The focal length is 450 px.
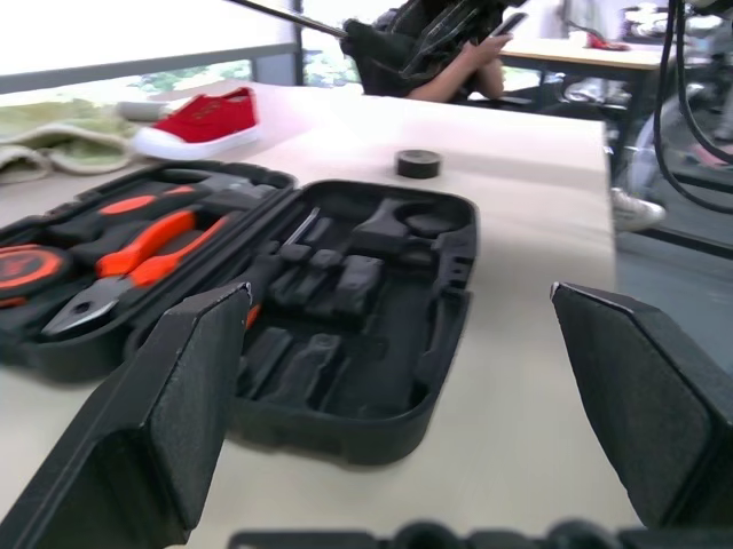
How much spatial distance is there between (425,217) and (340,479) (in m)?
0.218

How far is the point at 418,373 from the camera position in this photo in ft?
0.645

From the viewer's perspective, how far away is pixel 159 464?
61mm

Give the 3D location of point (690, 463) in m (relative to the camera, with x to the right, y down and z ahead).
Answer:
(0.045, 0.026, 0.062)

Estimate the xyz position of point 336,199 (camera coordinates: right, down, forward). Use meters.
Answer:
(-0.023, -0.062, 0.369)

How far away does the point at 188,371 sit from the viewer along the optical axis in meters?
0.068

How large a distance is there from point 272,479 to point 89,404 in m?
0.123

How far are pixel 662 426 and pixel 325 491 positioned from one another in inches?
5.08

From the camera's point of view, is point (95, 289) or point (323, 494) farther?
point (95, 289)

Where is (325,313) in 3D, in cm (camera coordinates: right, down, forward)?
(-2.1, 2.0, 24.3)

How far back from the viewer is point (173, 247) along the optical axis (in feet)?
0.958

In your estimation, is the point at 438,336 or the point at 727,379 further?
the point at 438,336

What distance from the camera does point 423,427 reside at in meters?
0.182

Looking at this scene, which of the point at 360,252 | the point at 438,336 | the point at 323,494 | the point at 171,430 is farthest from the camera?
the point at 360,252

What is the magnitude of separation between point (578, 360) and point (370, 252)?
0.699 ft

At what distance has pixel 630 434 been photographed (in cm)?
7.4

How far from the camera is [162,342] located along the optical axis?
7.0 centimetres

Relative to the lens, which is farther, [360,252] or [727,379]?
[360,252]

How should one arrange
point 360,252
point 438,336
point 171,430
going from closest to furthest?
point 171,430 < point 438,336 < point 360,252

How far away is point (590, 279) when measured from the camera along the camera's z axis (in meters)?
0.306

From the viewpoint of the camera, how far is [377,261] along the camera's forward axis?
273mm

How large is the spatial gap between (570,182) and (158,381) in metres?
0.482
